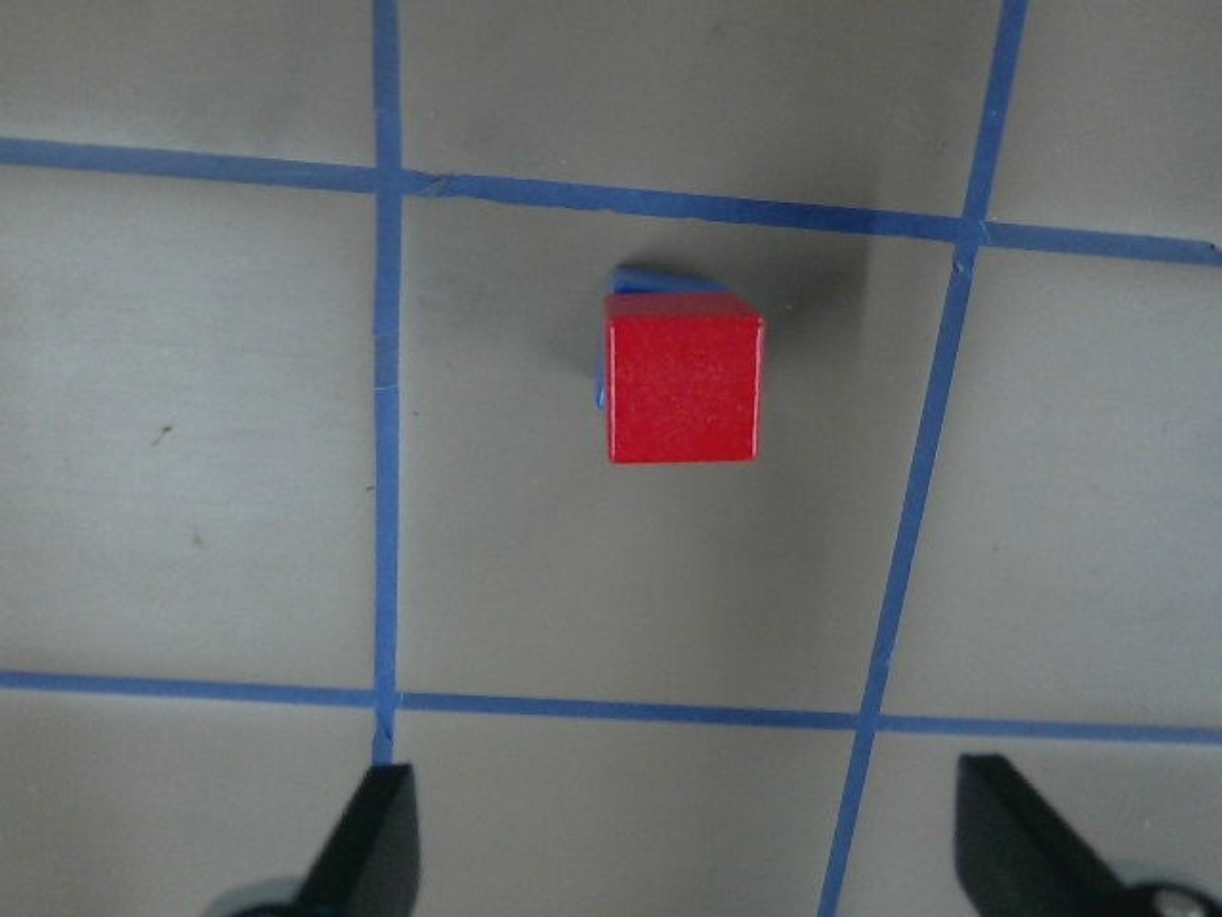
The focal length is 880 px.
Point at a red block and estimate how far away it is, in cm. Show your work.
Pixel: (684, 352)
Opposite edges: (608, 377), (760, 377)
Apparent span = 760 - 608 = 152 px
True span ~ 4.8 cm
Depth = focal length * true span / apparent span = 880 * 4.8 / 152 = 27.8 cm
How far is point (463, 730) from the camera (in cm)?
43.5
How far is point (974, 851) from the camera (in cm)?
13.8
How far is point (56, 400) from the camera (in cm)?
37.3
